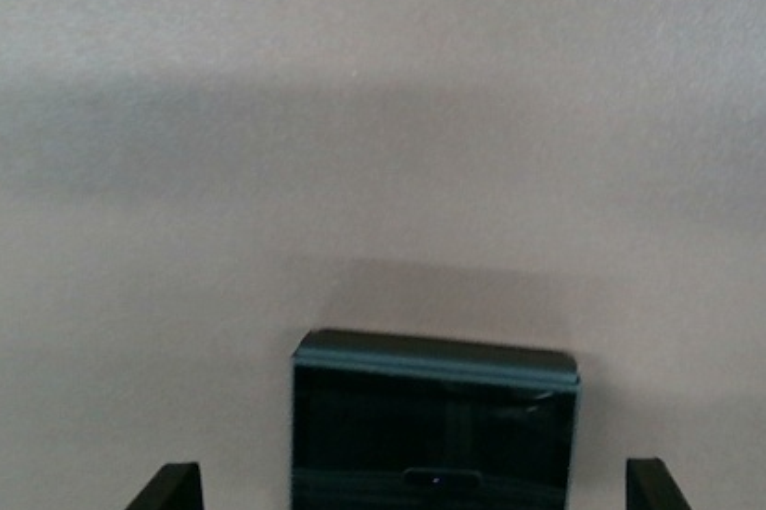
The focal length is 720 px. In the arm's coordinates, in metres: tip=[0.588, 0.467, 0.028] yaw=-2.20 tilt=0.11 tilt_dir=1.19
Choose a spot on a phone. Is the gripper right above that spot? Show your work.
Phone: at (434, 488)
Going straight down, the gripper lands at: (423, 448)
Offset right in the picture: about 0.002 m
Offset up in the picture: about -0.011 m
Picture right, in the arm's axes = (cos(yaw), sin(yaw)) = (cos(-2.20), sin(-2.20)) = (-0.589, -0.808)
Picture up, in the arm's axes = (-sin(yaw), cos(yaw)) = (0.808, -0.589)
Move = offset right * picture right + offset up * picture up = 0.002 * (-0.589, -0.808) + (-0.011) * (0.808, -0.589) = (-0.010, 0.005) m
New position = tip + move = (0.588, 0.467) + (-0.010, 0.005) = (0.578, 0.472) m
Distance to move = sqrt((-0.010)^2 + 0.005^2) = 0.011 m
Lined up (within 0.02 m)? 0.011 < 0.02, so yes
